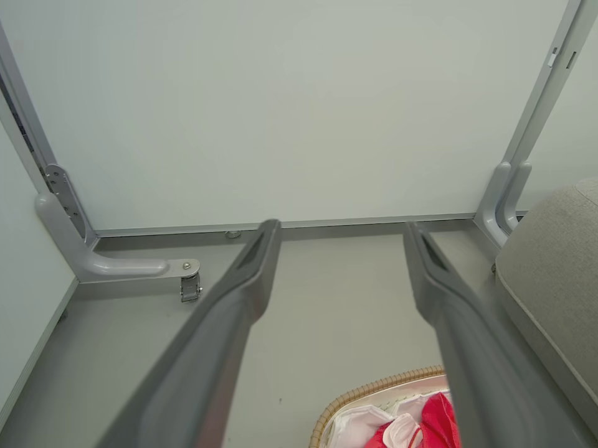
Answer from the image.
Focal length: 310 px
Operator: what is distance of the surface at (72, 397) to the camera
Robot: 47.1 centimeters.
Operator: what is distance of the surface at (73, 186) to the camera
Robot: 66.6 centimeters.
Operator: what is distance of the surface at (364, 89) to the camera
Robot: 60.1 centimeters.
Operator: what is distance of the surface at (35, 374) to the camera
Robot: 49.8 centimeters.
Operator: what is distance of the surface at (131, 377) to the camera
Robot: 50.0 centimeters.
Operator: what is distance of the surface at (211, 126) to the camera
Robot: 62.0 centimeters.
